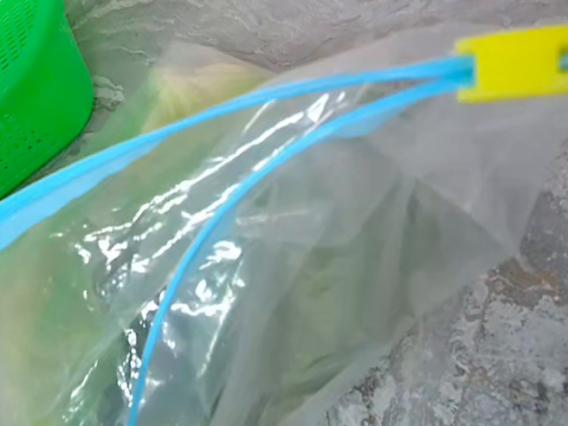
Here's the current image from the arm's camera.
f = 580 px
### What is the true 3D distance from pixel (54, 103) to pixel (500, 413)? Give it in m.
Roughly 0.286 metres.

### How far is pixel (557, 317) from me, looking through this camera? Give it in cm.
Roughly 27.1 centimetres.

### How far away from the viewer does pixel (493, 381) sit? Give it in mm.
Roughly 270 millimetres.

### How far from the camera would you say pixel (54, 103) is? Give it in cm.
Roughly 35.3 centimetres.

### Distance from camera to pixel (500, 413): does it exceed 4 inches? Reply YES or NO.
YES.

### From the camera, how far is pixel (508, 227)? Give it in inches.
Roughly 11.3 inches.

